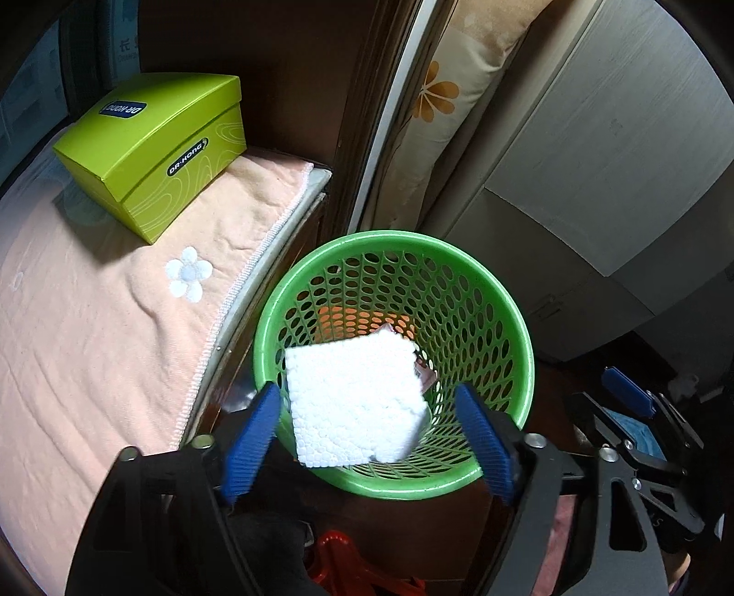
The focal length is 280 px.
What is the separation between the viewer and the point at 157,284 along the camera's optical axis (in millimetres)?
170

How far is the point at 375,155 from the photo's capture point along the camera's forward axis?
0.565 metres

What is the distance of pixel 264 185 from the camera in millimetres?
219

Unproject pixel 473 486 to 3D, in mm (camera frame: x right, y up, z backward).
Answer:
(327, -532, -695)

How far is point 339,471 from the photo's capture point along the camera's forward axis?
0.192 m

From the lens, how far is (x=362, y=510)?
24.03 inches

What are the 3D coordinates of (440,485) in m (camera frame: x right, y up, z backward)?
(0.060, -0.139, -0.191)

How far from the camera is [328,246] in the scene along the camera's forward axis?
0.922 feet

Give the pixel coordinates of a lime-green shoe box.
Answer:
(156, 142)

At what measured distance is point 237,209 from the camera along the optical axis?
0.697 feet

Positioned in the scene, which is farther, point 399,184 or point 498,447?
point 399,184

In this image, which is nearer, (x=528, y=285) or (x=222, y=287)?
(x=222, y=287)

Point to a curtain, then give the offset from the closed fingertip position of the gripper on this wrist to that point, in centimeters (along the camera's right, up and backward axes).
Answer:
[435,105], offset (12.7, 41.2, -27.3)

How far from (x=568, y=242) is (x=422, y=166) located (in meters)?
0.348

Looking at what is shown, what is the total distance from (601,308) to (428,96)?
2.162 ft

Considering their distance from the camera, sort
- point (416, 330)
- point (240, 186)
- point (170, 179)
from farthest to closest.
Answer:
1. point (416, 330)
2. point (240, 186)
3. point (170, 179)

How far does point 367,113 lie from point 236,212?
0.505ft

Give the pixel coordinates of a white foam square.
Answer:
(353, 404)

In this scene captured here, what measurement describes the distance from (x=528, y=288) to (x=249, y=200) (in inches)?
25.50

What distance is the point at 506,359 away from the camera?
27.9cm

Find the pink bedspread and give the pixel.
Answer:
(91, 330)

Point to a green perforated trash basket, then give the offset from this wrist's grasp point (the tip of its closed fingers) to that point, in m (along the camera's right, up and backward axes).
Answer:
[504, 316], offset (0.151, 0.030, -0.151)
